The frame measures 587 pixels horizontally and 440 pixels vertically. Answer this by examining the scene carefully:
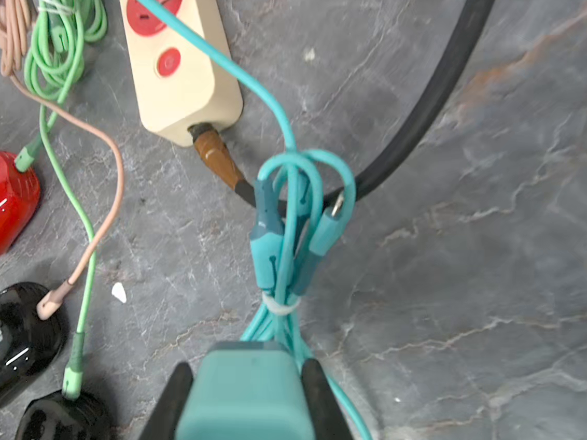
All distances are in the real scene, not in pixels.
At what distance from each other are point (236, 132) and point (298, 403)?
0.453ft

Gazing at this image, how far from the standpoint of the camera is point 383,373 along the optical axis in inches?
6.09

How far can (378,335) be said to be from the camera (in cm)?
15.6

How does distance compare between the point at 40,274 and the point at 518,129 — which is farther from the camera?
the point at 40,274

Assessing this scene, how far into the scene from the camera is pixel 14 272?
0.23 meters

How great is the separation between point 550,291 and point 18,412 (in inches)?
11.77

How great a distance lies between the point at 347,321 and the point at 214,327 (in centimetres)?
6.6

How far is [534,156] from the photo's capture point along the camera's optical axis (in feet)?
0.47

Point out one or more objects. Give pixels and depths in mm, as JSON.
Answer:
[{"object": "teal plug", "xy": [244, 423], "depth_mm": 67}]

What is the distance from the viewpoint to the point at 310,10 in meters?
0.17

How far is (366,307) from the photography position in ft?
0.52

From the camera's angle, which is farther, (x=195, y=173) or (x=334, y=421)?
(x=195, y=173)

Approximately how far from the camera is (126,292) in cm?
19.7

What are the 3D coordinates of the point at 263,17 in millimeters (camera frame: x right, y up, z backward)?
(-17, 103, -181)

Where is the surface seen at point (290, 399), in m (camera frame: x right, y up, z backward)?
(-0.001, -0.032, -0.072)

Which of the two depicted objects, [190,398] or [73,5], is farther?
[73,5]

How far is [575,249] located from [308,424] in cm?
12.0

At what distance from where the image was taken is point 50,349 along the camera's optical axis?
196 mm
